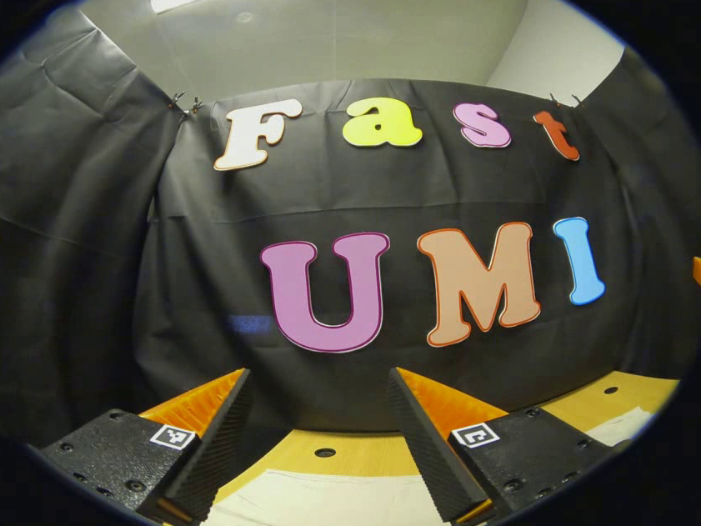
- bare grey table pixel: not in this picture
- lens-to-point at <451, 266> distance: 611mm
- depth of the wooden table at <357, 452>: 532mm
